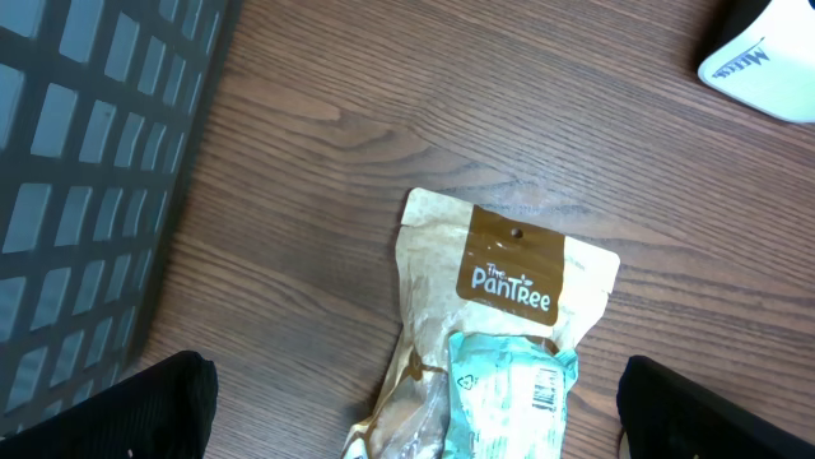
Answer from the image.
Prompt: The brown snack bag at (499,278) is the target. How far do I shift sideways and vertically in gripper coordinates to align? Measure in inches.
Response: right 2.3 in, down 2.7 in

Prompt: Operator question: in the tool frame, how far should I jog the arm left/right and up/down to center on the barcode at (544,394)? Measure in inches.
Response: right 3.1 in, down 4.6 in

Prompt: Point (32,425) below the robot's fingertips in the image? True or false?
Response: true

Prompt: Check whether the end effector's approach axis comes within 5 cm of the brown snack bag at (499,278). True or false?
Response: false

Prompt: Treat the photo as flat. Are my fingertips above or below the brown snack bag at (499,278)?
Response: below

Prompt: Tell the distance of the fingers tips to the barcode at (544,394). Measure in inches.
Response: 6.8 in

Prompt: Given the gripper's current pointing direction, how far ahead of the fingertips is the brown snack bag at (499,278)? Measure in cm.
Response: 14.8 cm

